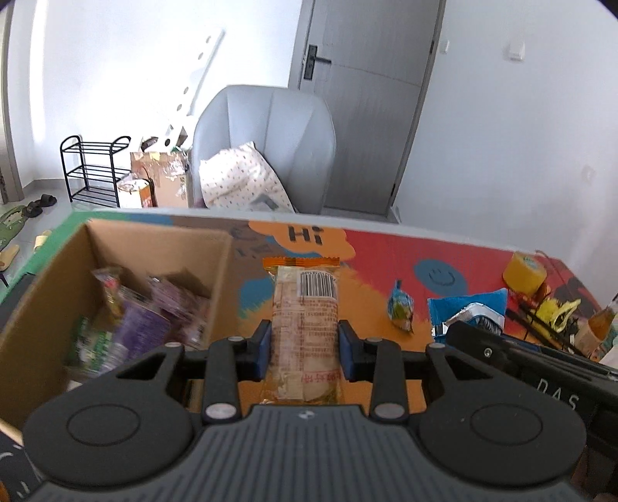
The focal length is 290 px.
does the spot at (172, 372) sit further than 3.5 centimetres away from the lens
Write 1 for yes and 0 for no.
1
From where this photo was taken, how far away is the spot at (96, 292)?
24.0 centimetres
Is the spot at (469, 336) set back farther from the camera than the spot at (160, 109)? Write 1 for yes and 0 for no.
0
Would you say the spot at (448, 385) sits under 13 centimetres away from the camera? Write 1 for yes and 0 for no.
1
Range to the spot at (506, 58)?
75.9 centimetres
I want to know how far the spot at (128, 67) is from the camera.
131.8 centimetres
Tell me how far it is between the spot at (506, 58) and the spot at (172, 372).
143.3 centimetres
Next, the distance between the spot at (128, 67) and the spot at (448, 385).
218.3 centimetres
